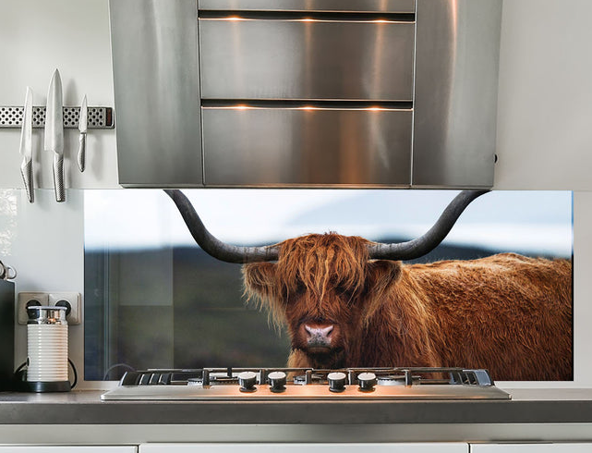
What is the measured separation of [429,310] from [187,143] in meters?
0.81

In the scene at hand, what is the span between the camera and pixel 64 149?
2.16 metres

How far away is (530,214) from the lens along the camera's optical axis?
85.3 inches

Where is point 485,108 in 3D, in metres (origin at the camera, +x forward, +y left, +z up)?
(1.98, -0.49, 0.31)

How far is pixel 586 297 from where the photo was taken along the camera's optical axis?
2137mm

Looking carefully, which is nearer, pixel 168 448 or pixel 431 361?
pixel 168 448

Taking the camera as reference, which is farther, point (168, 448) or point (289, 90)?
point (289, 90)

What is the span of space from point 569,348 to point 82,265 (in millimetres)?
1392

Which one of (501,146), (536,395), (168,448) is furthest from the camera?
(501,146)

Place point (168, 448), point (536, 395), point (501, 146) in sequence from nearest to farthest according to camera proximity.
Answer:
point (168, 448), point (536, 395), point (501, 146)

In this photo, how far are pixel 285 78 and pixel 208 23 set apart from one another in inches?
9.4

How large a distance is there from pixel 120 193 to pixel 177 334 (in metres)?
0.43

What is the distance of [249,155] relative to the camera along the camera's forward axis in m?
1.99

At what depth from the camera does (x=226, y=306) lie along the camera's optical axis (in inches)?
84.3

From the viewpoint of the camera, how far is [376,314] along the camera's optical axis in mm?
2135

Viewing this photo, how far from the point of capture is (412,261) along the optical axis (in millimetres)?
2155

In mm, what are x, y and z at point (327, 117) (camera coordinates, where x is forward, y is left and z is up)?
(1975, -82, 279)

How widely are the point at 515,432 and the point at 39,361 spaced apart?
119 centimetres

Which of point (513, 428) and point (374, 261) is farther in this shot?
point (374, 261)

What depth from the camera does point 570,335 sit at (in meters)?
2.13

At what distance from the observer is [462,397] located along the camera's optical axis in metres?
1.62

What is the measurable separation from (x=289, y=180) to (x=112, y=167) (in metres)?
0.54

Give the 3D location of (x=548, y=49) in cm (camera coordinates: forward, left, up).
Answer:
(219, -72, 51)
